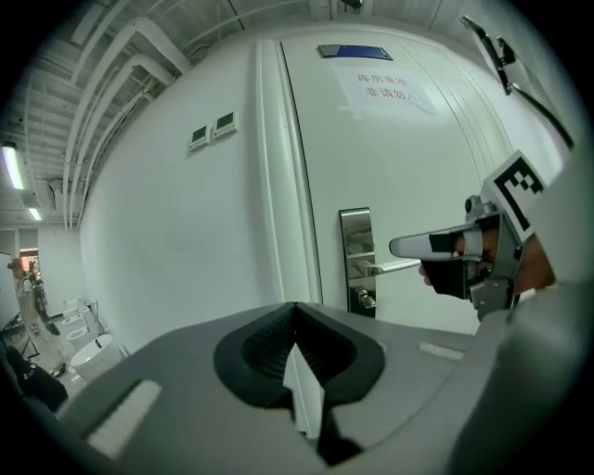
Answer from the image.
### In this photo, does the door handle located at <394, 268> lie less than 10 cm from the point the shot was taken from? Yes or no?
no

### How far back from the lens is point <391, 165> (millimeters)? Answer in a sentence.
Along the camera's viewing axis, point <391, 165> is 269 mm out.

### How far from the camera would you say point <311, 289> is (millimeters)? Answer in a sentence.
Looking through the camera, point <311, 289> is about 308 mm away.

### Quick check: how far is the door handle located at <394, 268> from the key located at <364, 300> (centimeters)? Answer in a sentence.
Taking depth into account, the door handle located at <394, 268> and the key located at <364, 300> are 10.9 cm apart.

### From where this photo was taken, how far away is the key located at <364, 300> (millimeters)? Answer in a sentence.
Along the camera's viewing axis, the key located at <364, 300> is 280 mm out.

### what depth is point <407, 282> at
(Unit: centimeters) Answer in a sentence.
The distance from the camera to point <407, 282> is 27.1 cm.

